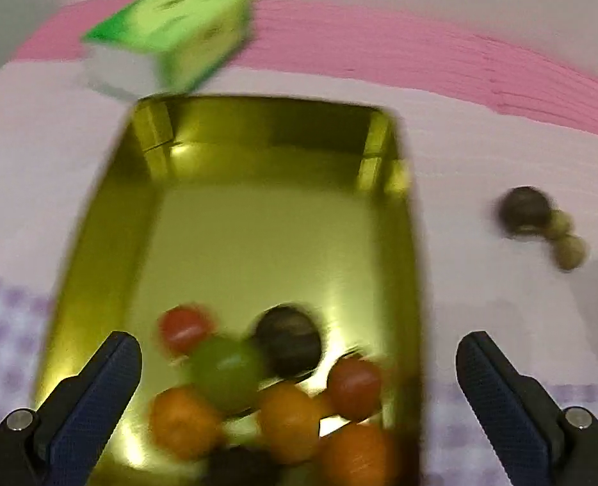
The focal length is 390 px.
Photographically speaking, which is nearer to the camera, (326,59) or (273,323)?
(273,323)

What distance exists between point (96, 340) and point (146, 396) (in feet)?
0.146

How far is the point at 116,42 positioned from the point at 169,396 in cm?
26.0

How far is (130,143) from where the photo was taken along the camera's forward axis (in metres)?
0.232

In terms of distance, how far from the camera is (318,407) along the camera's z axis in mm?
169

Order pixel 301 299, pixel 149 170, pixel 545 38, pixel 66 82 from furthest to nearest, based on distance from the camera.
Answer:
1. pixel 545 38
2. pixel 66 82
3. pixel 149 170
4. pixel 301 299

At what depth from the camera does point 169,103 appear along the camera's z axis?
0.800 feet

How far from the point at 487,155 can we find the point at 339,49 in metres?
0.178

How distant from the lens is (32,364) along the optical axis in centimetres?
19.0

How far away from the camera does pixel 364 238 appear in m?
0.248

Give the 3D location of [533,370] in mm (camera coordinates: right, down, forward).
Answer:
(147, 82, 208)

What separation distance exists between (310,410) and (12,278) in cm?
21.1

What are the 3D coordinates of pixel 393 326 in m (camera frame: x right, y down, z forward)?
(0.054, 0.049, 0.220)

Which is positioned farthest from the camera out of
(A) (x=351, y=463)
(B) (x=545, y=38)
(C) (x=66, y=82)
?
(B) (x=545, y=38)

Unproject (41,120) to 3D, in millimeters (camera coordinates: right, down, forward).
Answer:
(-237, -110, 294)

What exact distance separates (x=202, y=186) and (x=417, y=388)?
0.185m

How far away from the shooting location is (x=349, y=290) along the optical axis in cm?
23.0

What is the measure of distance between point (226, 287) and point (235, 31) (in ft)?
0.786

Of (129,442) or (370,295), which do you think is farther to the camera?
(370,295)

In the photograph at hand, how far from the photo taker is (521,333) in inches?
8.67

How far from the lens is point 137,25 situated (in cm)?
26.2

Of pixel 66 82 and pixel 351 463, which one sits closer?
pixel 351 463

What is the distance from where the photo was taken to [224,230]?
9.63 inches
